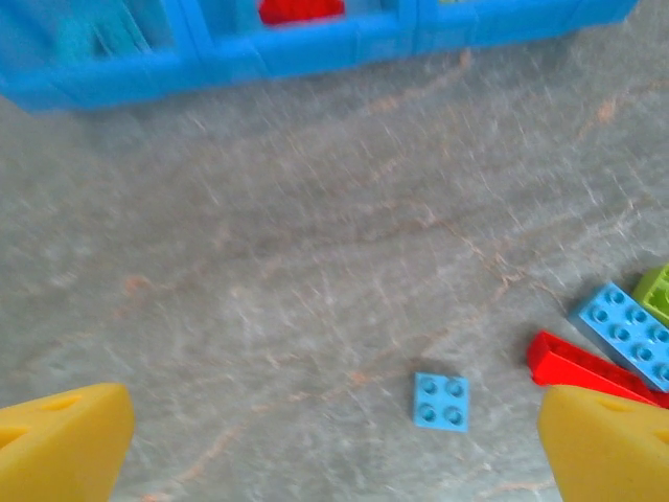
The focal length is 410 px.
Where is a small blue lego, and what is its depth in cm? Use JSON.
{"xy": [440, 402], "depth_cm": 25.4}
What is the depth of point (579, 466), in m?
0.08
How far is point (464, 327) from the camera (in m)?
0.28
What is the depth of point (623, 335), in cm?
25.3
